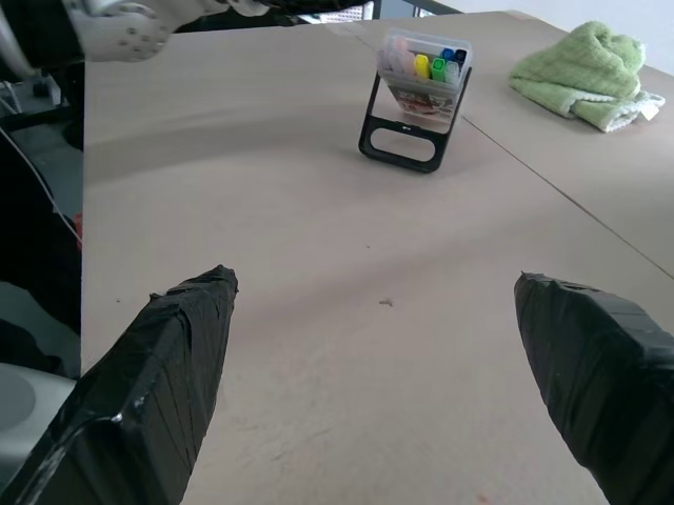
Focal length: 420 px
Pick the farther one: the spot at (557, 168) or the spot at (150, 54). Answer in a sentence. The spot at (557, 168) is further away.
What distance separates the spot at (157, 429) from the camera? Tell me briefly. Estimated at 6.1 centimeters.
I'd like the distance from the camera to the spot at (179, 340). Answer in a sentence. I'd estimate 6.9 centimeters.
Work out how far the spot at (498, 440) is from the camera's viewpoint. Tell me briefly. 19.7 centimeters or so.
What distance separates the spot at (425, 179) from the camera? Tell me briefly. 35.2 centimeters, roughly.
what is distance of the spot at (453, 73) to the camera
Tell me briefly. 31.4 centimeters, roughly.
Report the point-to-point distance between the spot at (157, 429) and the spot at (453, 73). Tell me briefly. Straight line: 32.4 centimeters.
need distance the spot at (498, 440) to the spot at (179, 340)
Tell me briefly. Best guess: 18.2 centimeters.
